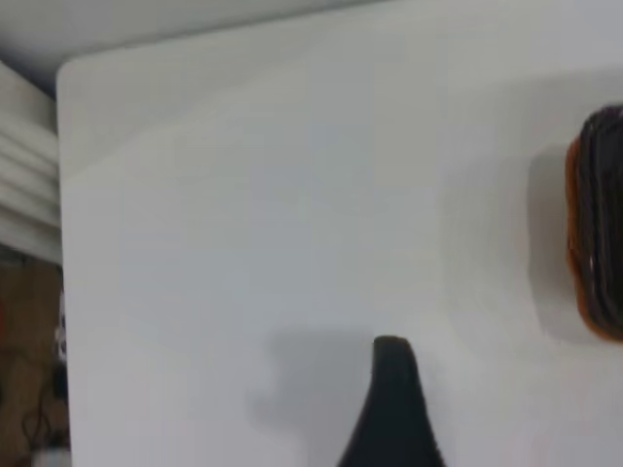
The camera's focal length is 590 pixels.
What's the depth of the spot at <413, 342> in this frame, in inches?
24.1 in.

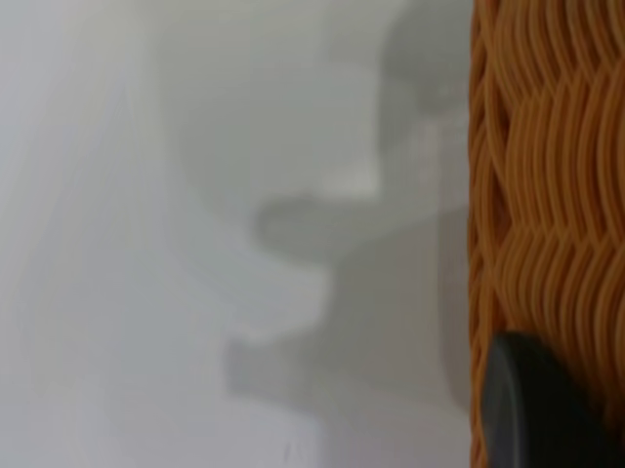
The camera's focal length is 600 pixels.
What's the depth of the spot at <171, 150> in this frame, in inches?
11.5 in.

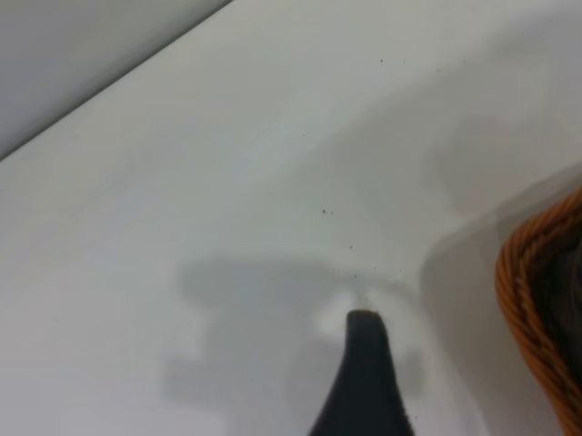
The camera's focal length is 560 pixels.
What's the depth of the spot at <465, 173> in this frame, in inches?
15.1 in.

